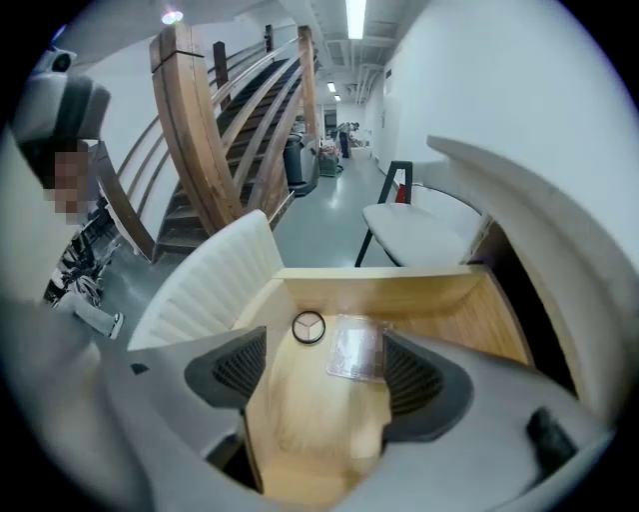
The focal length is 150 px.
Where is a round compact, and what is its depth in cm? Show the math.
Position in the image: (309, 328)
Endpoints: (308, 311), (308, 344)
Size in the image = 344 − 311 = 33 px
Real size ≈ 4.8 cm
Distance from the camera = focal length × real size ÷ size in the image = 150 × 4.8 ÷ 33 = 21.8 cm
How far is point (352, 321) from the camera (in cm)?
21.8
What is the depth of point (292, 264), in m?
1.044
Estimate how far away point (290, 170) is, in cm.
159.3
